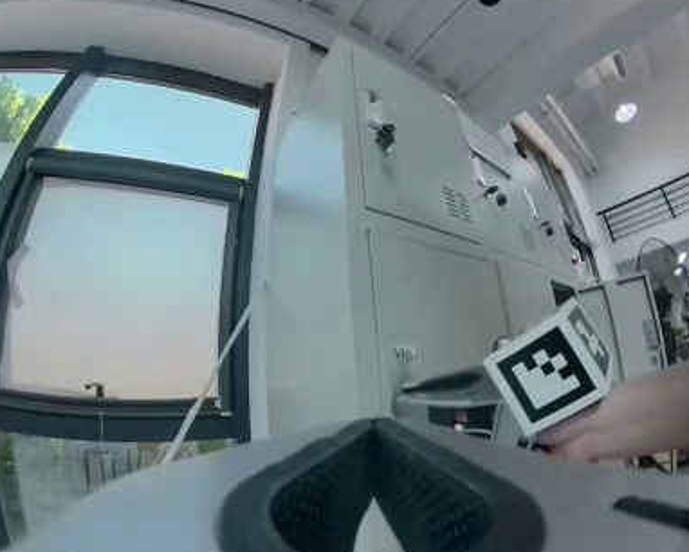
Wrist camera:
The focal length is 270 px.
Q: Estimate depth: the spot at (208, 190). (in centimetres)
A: 96.7 centimeters
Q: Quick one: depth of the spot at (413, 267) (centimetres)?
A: 35.1 centimeters
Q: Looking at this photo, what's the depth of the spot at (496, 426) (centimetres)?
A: 16.6 centimeters
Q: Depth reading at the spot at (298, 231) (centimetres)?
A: 47.8 centimeters
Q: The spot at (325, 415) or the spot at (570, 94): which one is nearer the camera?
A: the spot at (325, 415)
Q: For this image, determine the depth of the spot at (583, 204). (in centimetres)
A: 458.4 centimeters
